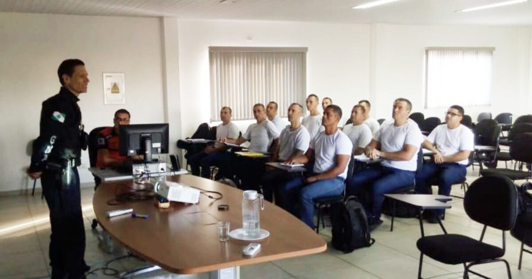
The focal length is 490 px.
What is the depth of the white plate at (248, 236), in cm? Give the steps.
Edge pixels: (228, 234), (269, 234)
Actual span across the view ≈ 21.1 cm
Span in the image = 269 - 228 = 41 px
Distance from the camera = focal length · actual span / span in the image = 490 · 21.1 / 41 = 252.2 cm
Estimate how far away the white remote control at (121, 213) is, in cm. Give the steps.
Edge pixels: (106, 215), (133, 209)
Actual span across the view ≈ 16.5 cm
Span in the image = √((133 - 106)² + (215 - 209)²) = 28 px
Distance from the camera = focal length · actual span / span in the image = 490 · 16.5 / 28 = 288.8 cm
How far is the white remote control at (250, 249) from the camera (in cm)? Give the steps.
Edge pixels: (243, 255), (260, 243)
Actual span across the view ≈ 9.2 cm
Span in the image = √((260 - 243)² + (255 - 243)²) = 21 px
Distance from the camera = focal length · actual span / span in the image = 490 · 9.2 / 21 = 214.7 cm
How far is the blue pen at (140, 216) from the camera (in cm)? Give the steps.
Edge pixels: (131, 214), (148, 217)
Actual span across the view ≈ 10.6 cm
Span in the image = √((148 - 131)² + (217 - 214)²) = 17 px
Distance from the camera = focal length · actual span / span in the image = 490 · 10.6 / 17 = 305.5 cm
